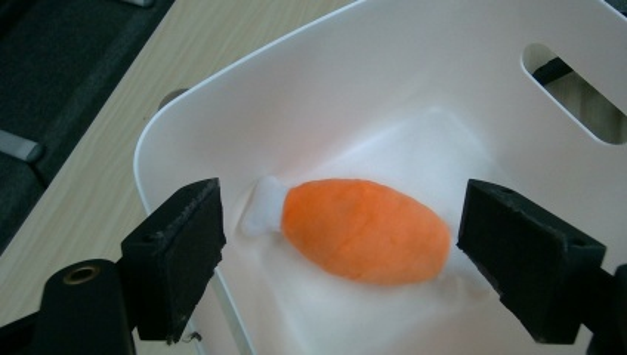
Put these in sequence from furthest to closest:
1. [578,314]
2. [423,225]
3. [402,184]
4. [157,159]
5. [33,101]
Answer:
[33,101]
[402,184]
[423,225]
[157,159]
[578,314]

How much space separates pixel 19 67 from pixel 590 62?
5.244 ft

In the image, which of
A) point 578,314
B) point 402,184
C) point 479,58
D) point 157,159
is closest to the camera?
point 578,314

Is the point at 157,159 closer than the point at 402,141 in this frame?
Yes

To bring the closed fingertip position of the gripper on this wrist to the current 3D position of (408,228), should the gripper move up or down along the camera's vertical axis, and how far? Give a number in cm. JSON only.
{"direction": "down", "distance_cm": 2.7}

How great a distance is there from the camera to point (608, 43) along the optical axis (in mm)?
177

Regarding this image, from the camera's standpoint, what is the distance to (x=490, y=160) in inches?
11.29

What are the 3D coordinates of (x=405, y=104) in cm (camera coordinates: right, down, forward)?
(8.5, -6.8, 29.6)

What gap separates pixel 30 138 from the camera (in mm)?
1057

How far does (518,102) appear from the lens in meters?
0.24

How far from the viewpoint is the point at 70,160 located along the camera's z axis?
0.32 m

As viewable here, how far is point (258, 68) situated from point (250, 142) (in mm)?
64

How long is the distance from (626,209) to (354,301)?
189 mm

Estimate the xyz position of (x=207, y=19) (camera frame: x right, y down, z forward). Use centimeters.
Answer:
(-12.2, -18.3, 36.9)

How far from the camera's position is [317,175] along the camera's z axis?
0.957 feet

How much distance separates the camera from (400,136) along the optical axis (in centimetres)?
30.1

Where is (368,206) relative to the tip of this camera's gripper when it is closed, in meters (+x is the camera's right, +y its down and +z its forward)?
(0.028, 0.012, 0.107)

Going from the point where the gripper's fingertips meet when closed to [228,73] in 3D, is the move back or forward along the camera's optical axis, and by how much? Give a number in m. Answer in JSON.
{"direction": "forward", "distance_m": 0.052}

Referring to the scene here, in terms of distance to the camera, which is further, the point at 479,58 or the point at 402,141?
the point at 402,141

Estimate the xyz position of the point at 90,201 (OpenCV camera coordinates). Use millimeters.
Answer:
(-211, 23, 302)

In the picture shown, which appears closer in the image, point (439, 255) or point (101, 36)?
point (439, 255)

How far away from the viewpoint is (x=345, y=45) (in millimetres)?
198

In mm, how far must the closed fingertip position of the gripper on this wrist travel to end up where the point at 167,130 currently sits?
103

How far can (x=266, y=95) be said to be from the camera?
19.5 centimetres

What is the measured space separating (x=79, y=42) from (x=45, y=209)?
3.938 ft

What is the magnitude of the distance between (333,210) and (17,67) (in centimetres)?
149.5

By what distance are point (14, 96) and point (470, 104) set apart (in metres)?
1.47
